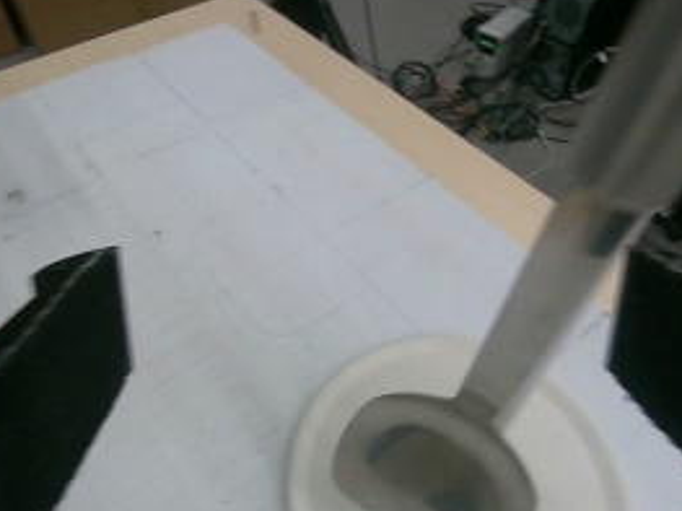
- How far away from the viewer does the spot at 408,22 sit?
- roughly 211.4 cm
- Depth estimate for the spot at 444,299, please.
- roughly 45.9 cm
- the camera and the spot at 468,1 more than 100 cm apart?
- yep
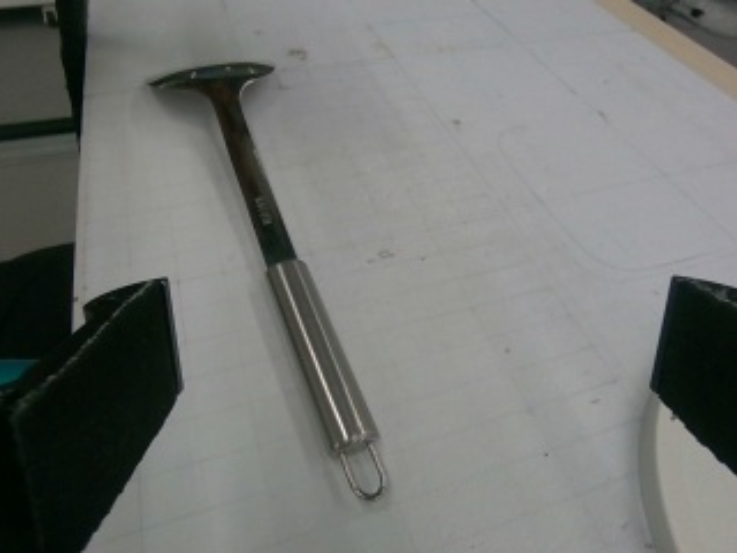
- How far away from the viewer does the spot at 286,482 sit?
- roughly 19.9 cm
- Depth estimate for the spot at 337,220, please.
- roughly 29.7 cm
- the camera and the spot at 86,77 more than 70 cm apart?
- nope
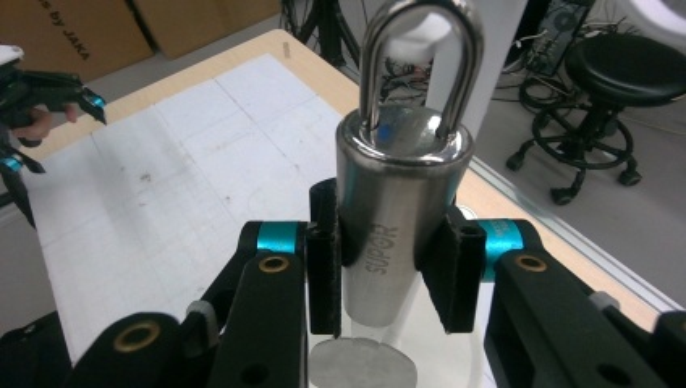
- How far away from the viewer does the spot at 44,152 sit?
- roughly 63.7 cm
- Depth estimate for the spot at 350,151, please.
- roughly 7.4 cm
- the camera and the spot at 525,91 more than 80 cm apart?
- yep
